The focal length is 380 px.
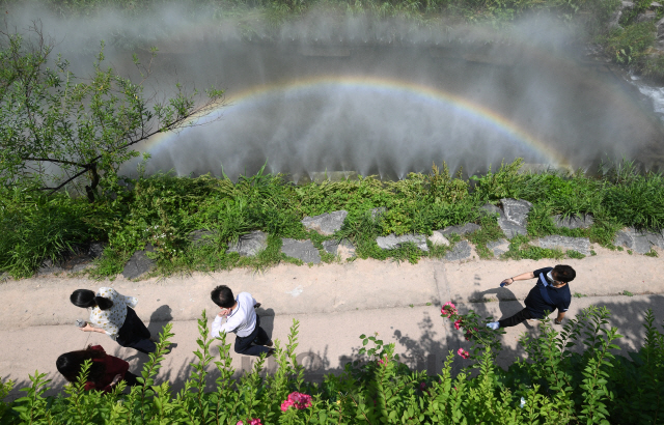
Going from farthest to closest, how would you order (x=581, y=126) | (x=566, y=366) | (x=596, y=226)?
(x=581, y=126), (x=596, y=226), (x=566, y=366)

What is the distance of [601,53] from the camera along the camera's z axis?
13.6 m

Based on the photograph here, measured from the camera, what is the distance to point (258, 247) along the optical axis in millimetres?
5723

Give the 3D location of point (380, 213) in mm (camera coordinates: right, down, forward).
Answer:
(777, 8, 6082)

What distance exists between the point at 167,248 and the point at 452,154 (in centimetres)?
690

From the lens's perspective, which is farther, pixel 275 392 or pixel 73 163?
pixel 73 163

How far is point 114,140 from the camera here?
5.66 metres

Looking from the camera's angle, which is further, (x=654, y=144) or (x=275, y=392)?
(x=654, y=144)

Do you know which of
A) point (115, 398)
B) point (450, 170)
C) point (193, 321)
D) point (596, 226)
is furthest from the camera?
point (450, 170)

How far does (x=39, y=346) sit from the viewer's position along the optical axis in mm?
4676

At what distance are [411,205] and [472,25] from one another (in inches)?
473

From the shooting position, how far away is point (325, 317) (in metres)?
4.86

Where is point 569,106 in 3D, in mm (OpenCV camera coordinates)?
(7254, -3254, 11555)

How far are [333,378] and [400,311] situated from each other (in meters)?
2.29

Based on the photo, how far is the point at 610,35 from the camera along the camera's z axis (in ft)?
45.1

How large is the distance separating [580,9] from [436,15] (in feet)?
18.2

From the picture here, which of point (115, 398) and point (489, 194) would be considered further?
point (489, 194)

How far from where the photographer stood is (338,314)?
488 centimetres

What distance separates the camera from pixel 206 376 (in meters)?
4.29

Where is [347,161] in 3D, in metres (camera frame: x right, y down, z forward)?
(0.36, -1.24, 9.09)

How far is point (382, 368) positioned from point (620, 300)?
4.21 metres

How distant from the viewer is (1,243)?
215 inches

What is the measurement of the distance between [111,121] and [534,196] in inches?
270
